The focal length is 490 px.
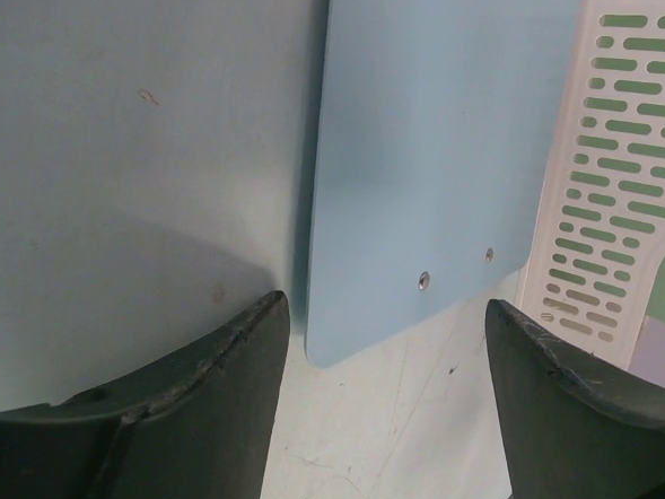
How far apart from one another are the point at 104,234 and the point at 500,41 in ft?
0.643

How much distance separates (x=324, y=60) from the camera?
5.59 inches

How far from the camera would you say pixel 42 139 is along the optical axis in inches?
3.72

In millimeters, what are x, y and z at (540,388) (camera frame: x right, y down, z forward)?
(41, 28, 91)

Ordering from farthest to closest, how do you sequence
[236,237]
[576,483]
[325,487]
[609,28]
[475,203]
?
[609,28] → [475,203] → [325,487] → [236,237] → [576,483]

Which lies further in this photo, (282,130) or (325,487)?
(325,487)

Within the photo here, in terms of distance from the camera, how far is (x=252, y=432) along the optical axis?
0.113 metres

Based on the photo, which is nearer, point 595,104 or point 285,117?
point 285,117

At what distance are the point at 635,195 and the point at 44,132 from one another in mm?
316

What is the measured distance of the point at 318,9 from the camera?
0.444 feet

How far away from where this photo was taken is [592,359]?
90mm

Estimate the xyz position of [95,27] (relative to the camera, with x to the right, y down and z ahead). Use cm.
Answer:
(-4.4, -4.1, 9.6)

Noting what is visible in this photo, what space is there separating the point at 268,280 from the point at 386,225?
0.190ft

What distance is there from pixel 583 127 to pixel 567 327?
0.147 meters

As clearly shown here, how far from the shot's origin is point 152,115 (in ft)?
0.356

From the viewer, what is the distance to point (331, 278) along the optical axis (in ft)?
0.543

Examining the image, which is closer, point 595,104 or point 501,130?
point 501,130

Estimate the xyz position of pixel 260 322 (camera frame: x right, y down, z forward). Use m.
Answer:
(-0.017, 0.018, 0.123)

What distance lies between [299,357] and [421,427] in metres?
0.143

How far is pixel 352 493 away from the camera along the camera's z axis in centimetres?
23.4

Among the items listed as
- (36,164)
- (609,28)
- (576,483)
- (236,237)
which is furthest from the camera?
(609,28)

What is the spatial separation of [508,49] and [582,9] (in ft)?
0.316

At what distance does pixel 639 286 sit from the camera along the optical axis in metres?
0.302
